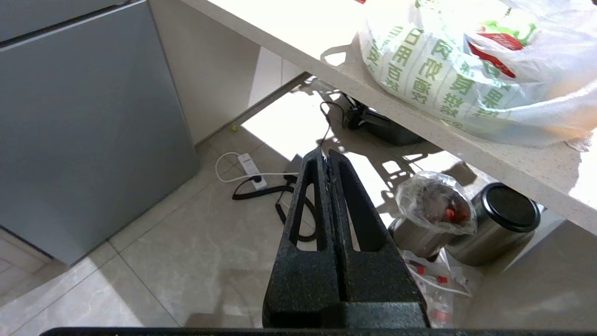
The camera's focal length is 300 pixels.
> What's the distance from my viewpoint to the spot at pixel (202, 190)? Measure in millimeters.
approx. 1338 millimetres
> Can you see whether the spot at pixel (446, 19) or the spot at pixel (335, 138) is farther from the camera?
the spot at pixel (335, 138)
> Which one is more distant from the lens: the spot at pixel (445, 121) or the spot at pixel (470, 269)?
the spot at pixel (470, 269)
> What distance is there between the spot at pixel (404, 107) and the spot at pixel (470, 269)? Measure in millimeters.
approx. 1011 millimetres
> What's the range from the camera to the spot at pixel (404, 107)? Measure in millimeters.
approx. 512 millimetres
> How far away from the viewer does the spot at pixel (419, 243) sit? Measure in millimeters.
approx. 1098 millimetres
